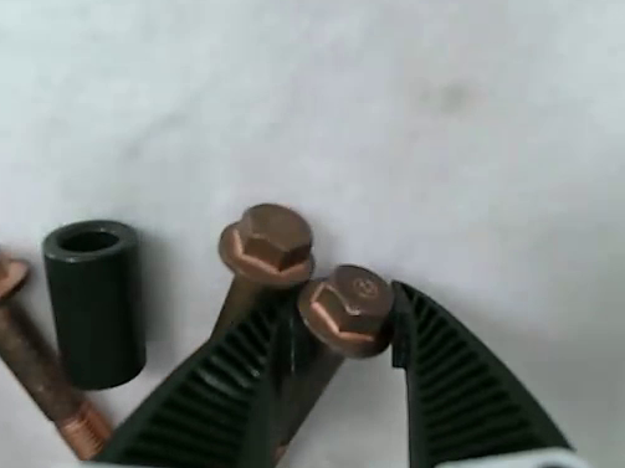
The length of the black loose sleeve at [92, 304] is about 1.6 in.
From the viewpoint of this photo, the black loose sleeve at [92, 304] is 5.0 in away.
